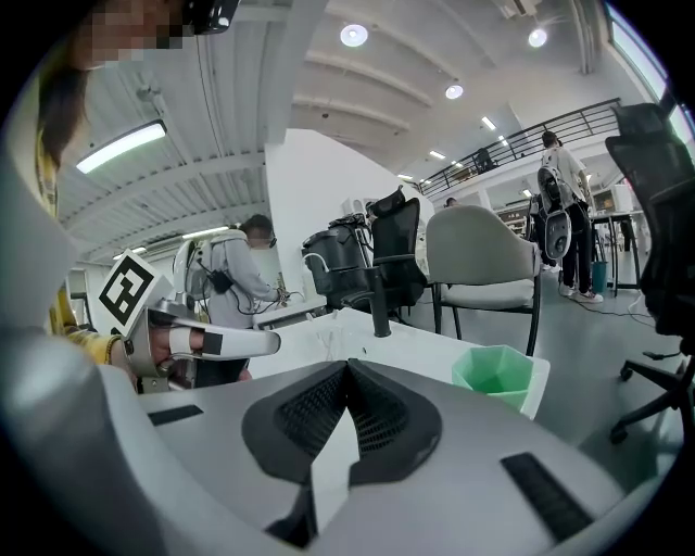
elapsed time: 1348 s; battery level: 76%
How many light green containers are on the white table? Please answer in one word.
One.
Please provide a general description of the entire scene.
The photo shows a bright indoor workspace with a high white ceiling, a white table and several chairs. A person at the left edge holds a device bearing a black-and-white square marker, while other people stand farther back in the room. A railing runs along an upper level in the background.
Note to self: check how much farther the spot at pixel <408, 137> is from the camera than the spot at pixel <205, 190>. Report lengths in metres.
2.8 m
From this vantage point, how far off is the spot located at <380, 305> (metres)?
0.4 m
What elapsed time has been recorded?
The recorded elapsed time is 1348 s.
distance camera the spot at pixel <466, 180>
Report lengths in metres.
3.9 m
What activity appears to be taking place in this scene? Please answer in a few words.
Operating hand-held gripper devices indoors.
